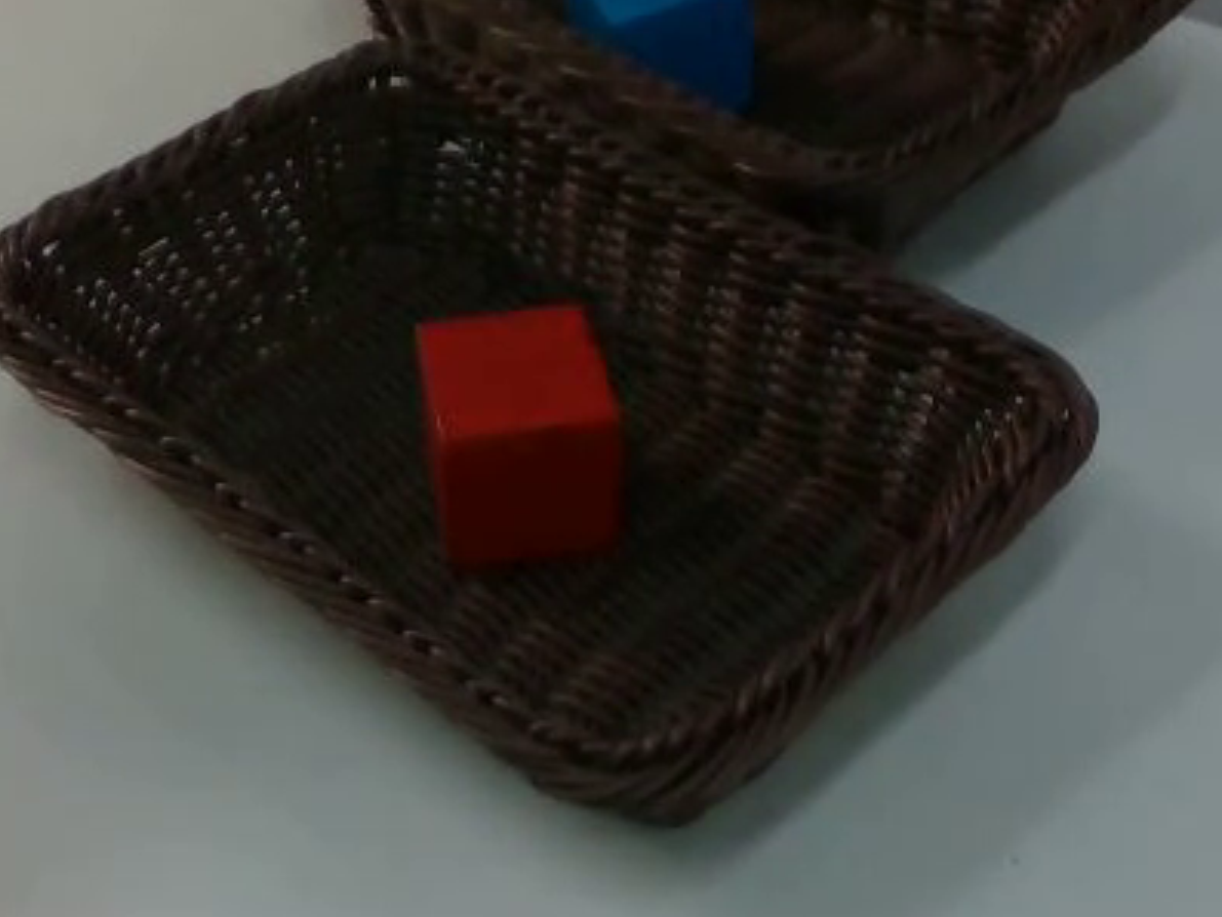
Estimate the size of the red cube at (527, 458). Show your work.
Actual size ~ 6.8 cm
Edges: (509, 315), (541, 559)
Size in pixels = sqrt((541 - 509)**2 + (559 - 315)**2) = 246 px
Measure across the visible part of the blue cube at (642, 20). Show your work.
Actual size ~ 5.5 cm
Edges: (583, 29), (748, 6)
Size in pixels = sqrt((748 - 583)**2 + (29 - 6)**2) = 167 px
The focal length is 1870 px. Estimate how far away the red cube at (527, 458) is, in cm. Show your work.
Depth = focal length * actual size / size in pixels = 1870 * 6.8 / 246 = 51.7 cm
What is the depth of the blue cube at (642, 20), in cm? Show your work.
Depth = focal length * actual size / size in pixels = 1870 * 5.5 / 167 = 61.6 cm
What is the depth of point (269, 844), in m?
0.48
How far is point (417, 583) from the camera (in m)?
0.53
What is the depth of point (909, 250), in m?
0.64
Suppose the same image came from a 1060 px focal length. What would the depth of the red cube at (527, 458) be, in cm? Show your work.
Depth = focal length * actual size / size in pixels = 1060 * 6.8 / 246 = 29.3 cm
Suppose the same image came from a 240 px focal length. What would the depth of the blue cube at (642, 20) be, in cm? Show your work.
Depth = focal length * actual size / size in pixels = 240 * 5.5 / 167 = 7.9 cm
